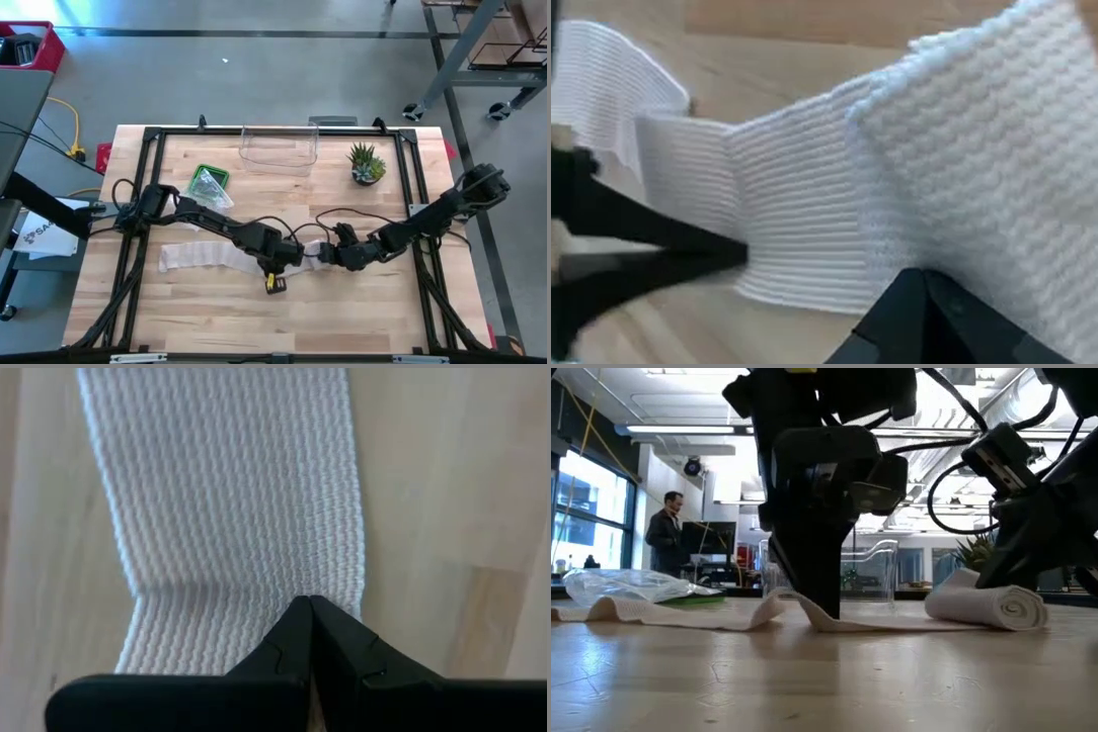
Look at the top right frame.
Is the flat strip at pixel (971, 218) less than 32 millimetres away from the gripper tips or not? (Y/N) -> Y.
